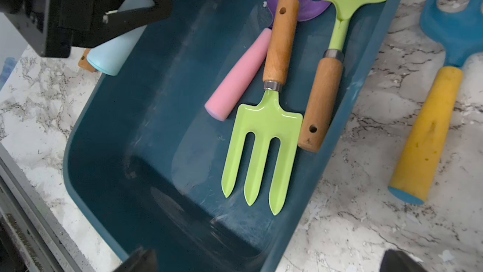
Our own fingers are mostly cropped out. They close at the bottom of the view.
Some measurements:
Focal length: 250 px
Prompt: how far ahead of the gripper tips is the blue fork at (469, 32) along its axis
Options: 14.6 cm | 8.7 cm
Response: 14.6 cm

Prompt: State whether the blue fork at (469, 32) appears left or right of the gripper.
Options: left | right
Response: right

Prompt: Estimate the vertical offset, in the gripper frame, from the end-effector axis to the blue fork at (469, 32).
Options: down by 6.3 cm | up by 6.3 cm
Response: up by 6.3 cm

